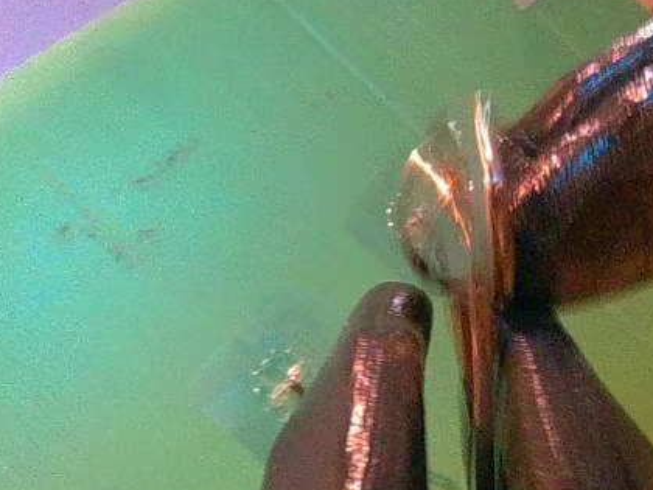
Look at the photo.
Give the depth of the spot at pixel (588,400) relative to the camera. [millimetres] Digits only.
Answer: 66
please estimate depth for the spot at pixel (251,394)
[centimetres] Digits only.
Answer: 23.7
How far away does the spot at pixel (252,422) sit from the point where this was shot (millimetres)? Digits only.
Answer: 233
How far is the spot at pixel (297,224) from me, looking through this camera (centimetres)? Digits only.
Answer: 26.7
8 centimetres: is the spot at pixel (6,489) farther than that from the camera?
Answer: Yes.
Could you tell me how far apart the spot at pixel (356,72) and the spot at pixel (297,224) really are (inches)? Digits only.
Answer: 3.5
